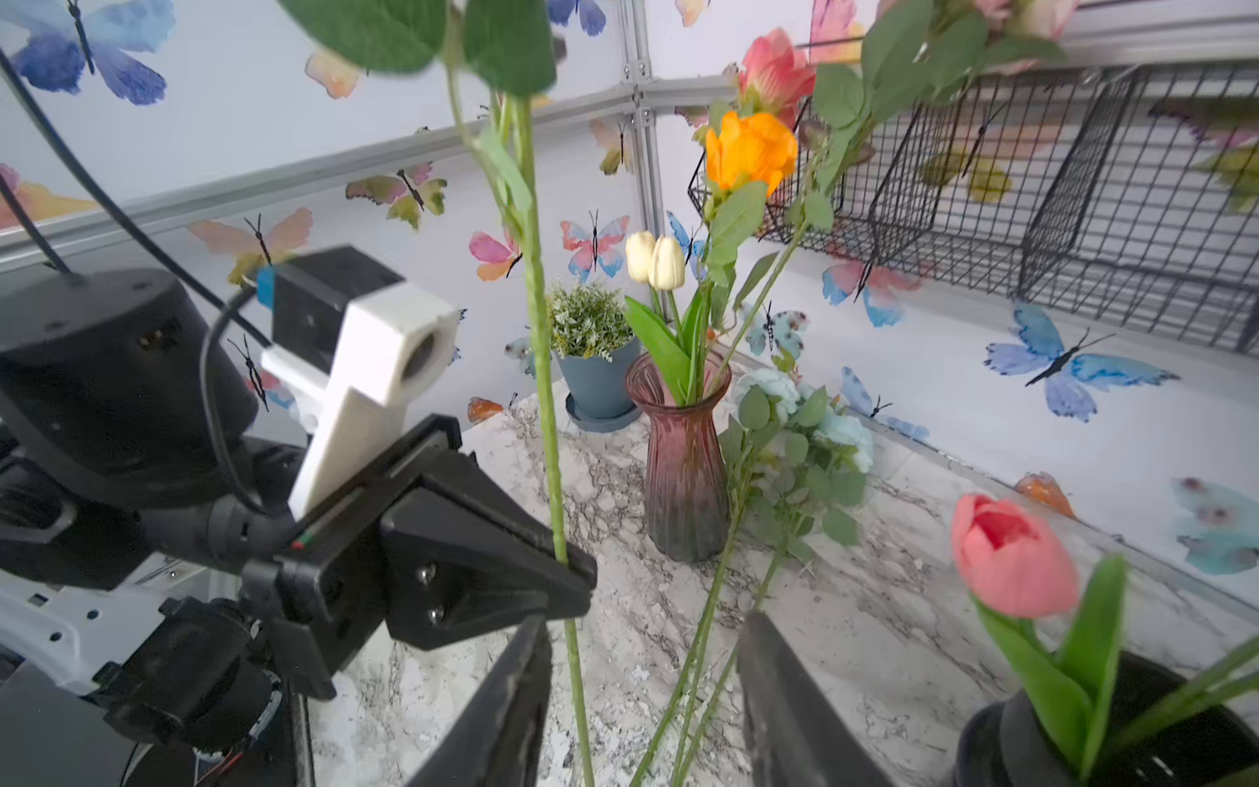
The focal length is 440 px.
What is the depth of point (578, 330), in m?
0.620
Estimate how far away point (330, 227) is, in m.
0.586
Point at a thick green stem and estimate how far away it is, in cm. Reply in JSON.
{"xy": [780, 553], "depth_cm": 48.2}
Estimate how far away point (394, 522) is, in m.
0.153
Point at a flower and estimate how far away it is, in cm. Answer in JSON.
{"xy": [1012, 559], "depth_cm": 15.0}
